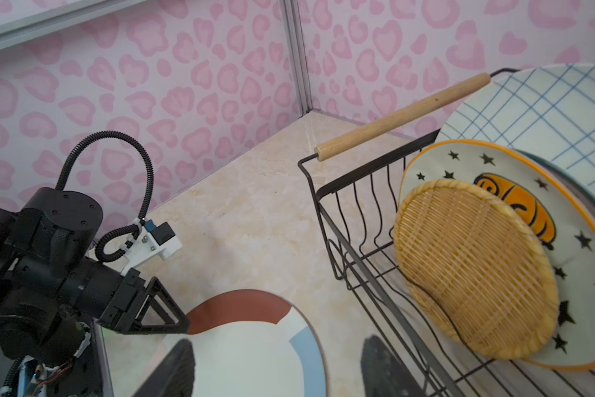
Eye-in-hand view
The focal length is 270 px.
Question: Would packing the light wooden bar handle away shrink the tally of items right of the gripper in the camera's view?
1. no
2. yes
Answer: 2.

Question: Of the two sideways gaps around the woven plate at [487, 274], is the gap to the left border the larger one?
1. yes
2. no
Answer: 1.

